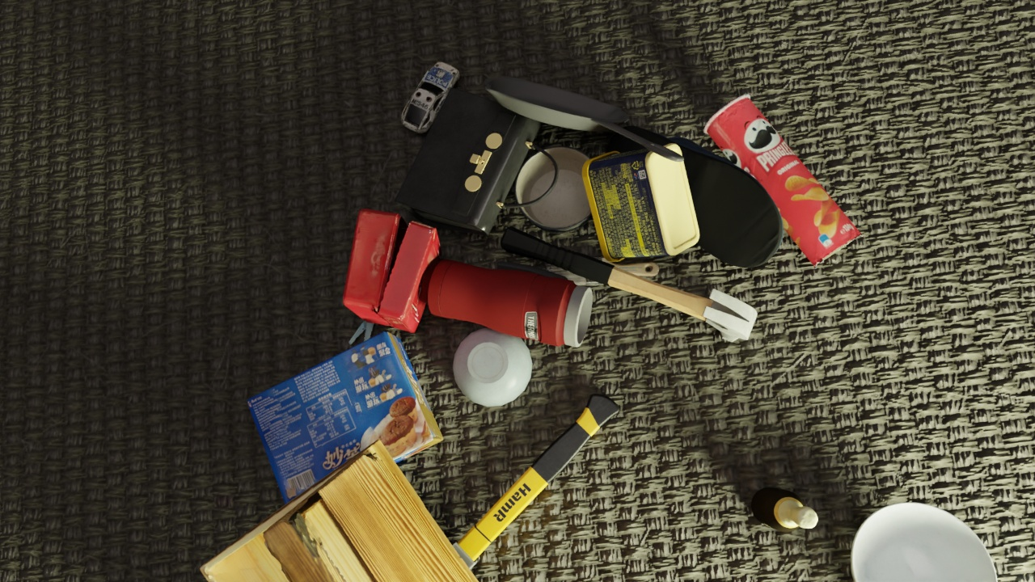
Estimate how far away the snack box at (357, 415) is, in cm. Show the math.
Opposite edges: (266, 452), (420, 385)
Real size across the line of sight ≈ 21.8 cm
Size in the image = sqrt((420 - 266)^2 + (452 - 385)^2) = 168 px
Focal length ≈ 740 px
Depth = focal length * real size / size in the image = 740 * 21.8 / 168 = 96.0 cm
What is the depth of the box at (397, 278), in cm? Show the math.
Opposite edges: (398, 214), (372, 323)
Real size across the line of sight ≈ 14.2 cm
Size in the image = sqrt((398 - 372)^2 + (323 - 214)^2) = 112 px
Depth = focal length * real size / size in the image = 740 * 14.2 / 112 = 93.8 cm
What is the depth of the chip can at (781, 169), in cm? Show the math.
Opposite edges: (722, 108), (837, 250)
Real size across the line of sight ≈ 23.5 cm
Size in the image = sqrt((837 - 722)^2 + (250 - 108)^2) = 183 px
Depth = focal length * real size / size in the image = 740 * 23.5 / 183 = 95.0 cm
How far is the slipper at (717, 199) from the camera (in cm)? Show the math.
Opposite edges: (629, 126), (761, 265)
Real size across the line of sight ≈ 24.6 cm
Size in the image = sqrt((761 - 629)^2 + (265 - 126)^2) = 192 px
Depth = focal length * real size / size in the image = 740 * 24.6 / 192 = 94.8 cm
